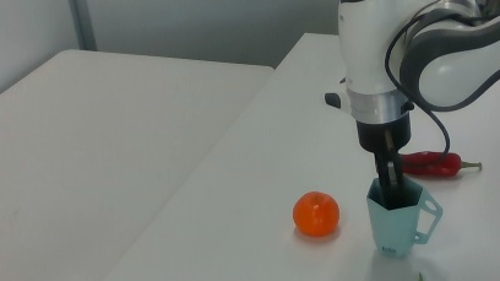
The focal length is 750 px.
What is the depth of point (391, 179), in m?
1.050
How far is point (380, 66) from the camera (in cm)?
94.8
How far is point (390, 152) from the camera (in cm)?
104.1
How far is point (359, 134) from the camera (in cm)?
105.0
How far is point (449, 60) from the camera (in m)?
0.840
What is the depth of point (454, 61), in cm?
84.0
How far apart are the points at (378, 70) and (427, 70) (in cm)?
11.2
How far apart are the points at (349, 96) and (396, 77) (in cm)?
7.1
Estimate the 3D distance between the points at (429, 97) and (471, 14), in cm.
12.3
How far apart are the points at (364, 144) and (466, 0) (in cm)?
23.3
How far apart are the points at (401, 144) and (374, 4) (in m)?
0.214
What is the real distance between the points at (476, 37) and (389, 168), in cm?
26.2
